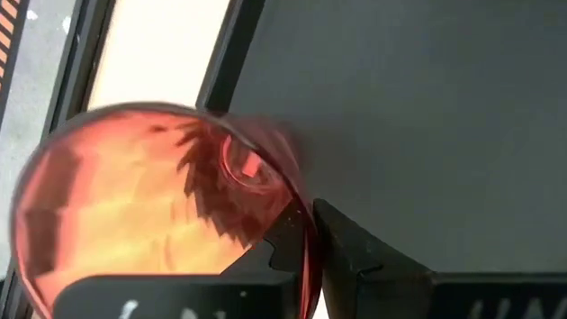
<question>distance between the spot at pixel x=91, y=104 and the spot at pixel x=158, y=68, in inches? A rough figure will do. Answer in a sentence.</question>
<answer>They're about 3 inches apart.</answer>
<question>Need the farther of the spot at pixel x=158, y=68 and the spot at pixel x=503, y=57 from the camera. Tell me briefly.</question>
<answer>Probably the spot at pixel x=158, y=68.</answer>
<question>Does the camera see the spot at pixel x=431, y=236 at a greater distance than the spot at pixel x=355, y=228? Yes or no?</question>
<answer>yes</answer>
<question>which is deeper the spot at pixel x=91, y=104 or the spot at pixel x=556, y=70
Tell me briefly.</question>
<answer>Farther: the spot at pixel x=91, y=104</answer>
